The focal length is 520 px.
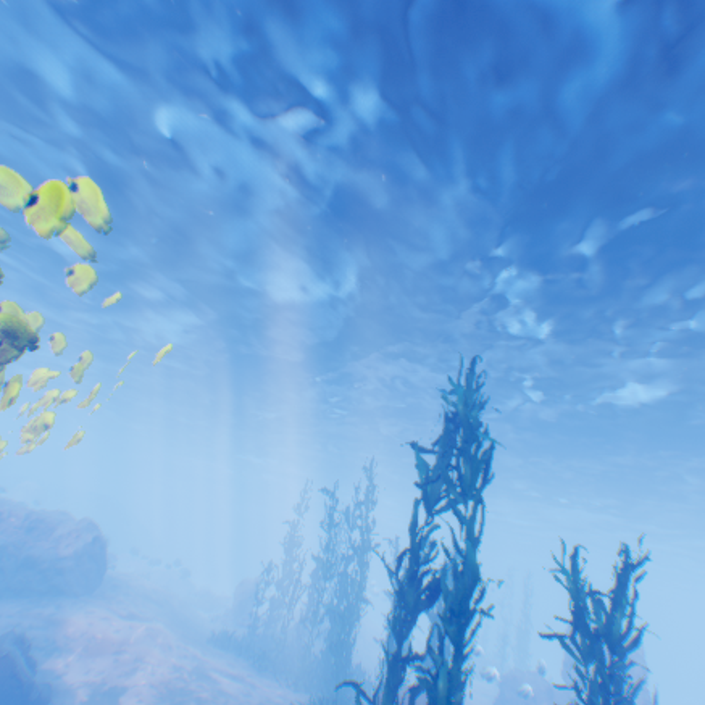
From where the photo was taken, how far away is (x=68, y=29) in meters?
10.7

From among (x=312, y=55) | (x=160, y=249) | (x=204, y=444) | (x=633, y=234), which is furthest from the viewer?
(x=204, y=444)

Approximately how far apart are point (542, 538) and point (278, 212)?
5454 centimetres

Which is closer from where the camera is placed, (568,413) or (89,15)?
(89,15)

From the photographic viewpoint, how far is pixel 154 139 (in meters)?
13.3

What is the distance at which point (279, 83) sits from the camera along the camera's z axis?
10.9 metres

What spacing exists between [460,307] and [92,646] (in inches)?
630

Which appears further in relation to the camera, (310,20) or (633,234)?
(633,234)

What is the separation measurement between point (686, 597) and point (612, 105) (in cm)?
9143

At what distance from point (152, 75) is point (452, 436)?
10.2m

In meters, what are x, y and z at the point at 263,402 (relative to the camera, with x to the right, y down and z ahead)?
(-5.75, 3.13, 33.39)

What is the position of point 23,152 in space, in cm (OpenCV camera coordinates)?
(-974, -595, 1493)

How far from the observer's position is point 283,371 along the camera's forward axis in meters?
27.3

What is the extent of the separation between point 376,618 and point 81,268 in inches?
3256

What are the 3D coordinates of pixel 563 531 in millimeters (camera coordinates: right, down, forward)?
(20669, 17382, 51553)

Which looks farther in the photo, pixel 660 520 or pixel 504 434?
pixel 660 520

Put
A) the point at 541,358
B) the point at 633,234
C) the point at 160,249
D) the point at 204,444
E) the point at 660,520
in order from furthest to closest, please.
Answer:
1. the point at 204,444
2. the point at 660,520
3. the point at 541,358
4. the point at 160,249
5. the point at 633,234

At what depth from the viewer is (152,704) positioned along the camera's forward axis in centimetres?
1404

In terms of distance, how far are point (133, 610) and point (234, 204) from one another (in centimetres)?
1597

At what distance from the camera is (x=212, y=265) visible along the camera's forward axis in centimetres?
1864

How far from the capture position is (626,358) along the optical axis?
18.4m

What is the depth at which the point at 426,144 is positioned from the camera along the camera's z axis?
11532 mm

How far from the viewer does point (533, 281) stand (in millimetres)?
15398
